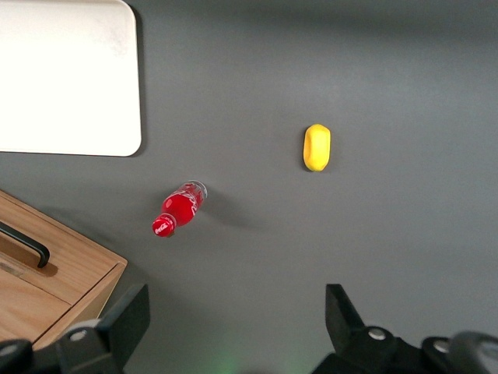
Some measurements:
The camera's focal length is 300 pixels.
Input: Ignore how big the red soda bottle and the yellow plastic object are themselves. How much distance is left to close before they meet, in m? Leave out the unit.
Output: 0.19
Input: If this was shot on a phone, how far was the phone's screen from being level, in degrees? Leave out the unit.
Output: 14
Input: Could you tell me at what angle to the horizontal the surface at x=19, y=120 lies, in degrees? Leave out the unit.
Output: 0
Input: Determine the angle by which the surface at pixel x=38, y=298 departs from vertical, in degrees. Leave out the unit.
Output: 1
